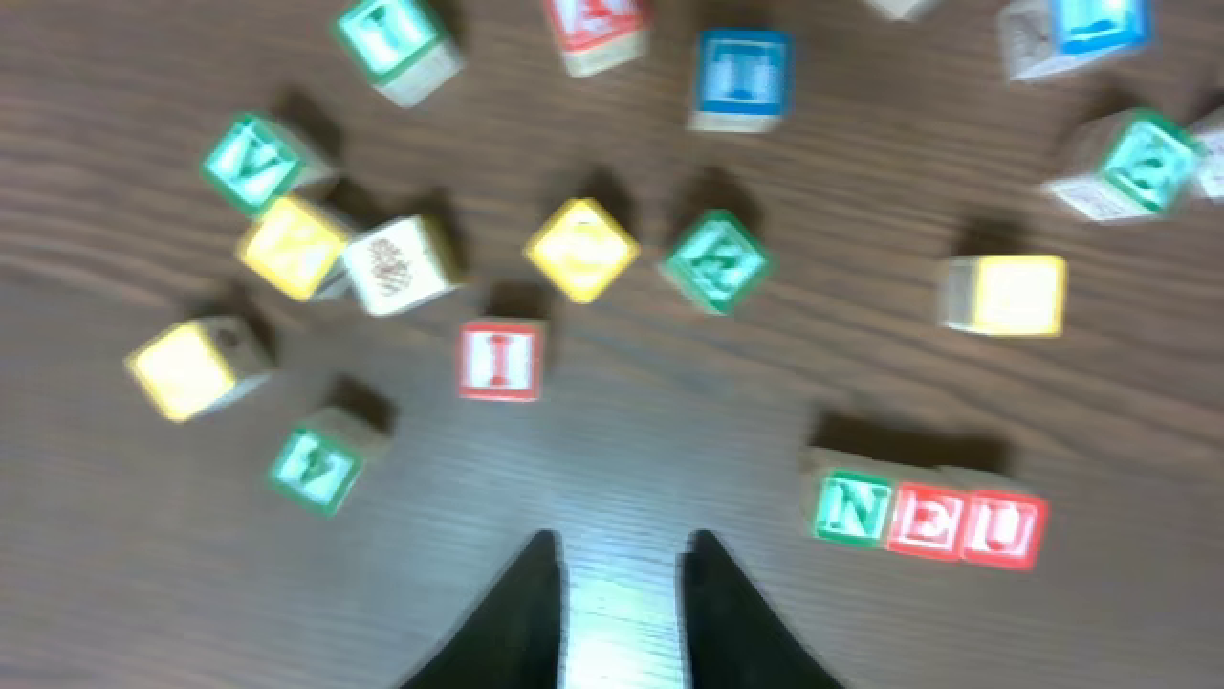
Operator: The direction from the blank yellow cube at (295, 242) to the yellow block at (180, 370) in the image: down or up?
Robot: down
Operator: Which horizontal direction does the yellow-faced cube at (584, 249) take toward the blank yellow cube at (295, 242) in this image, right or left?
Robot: left
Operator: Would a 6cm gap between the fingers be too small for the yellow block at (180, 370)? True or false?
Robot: false
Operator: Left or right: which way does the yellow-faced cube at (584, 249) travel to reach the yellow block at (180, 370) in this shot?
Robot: left
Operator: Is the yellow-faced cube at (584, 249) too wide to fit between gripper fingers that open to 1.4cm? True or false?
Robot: true
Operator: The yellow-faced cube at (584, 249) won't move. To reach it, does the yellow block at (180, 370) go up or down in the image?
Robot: up
